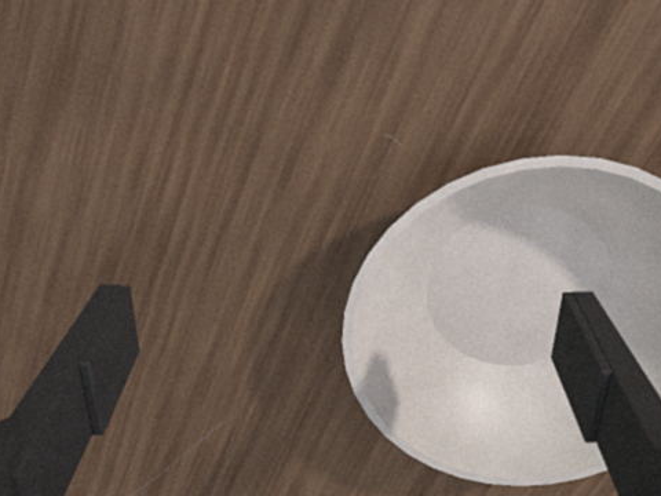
> Which is further into the scene, the spot at pixel (77,478) or the bowl at pixel (495,305)?
The spot at pixel (77,478).
> How far back from the lens is the spot at pixel (428,295)?
24.3 cm.
> What's the distance to the spot at pixel (613,112) from the camera position?
21.6 cm.
> Please tell me the depth of the spot at pixel (311,252) as seen from the camera.
24.2 cm.
> Need the closer of the spot at pixel (595,149) and the spot at pixel (172,313) to the camera.
The spot at pixel (595,149).
